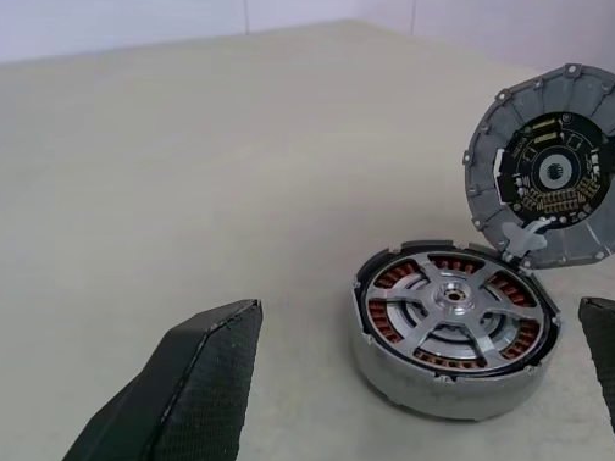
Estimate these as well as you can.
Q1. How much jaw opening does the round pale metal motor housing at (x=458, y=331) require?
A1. 8.2 centimetres.

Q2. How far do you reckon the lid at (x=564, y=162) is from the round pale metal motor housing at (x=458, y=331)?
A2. 8.0 centimetres.

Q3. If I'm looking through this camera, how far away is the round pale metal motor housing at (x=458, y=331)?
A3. 18.9 centimetres.

